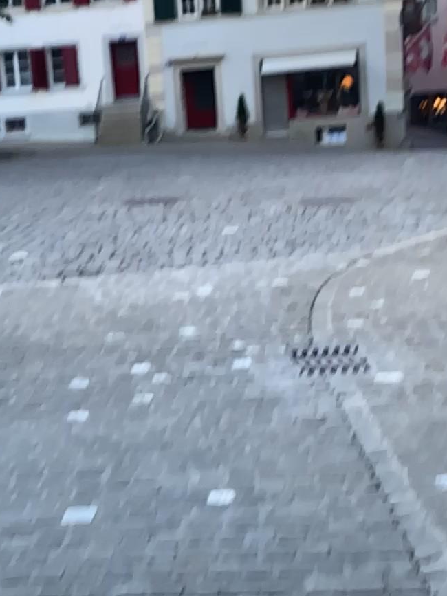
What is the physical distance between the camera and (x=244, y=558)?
3239mm

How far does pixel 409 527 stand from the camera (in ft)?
11.2

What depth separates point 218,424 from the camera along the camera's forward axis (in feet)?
15.0

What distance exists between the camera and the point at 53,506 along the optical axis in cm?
369

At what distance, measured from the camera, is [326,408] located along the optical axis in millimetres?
4703

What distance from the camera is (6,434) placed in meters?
4.50
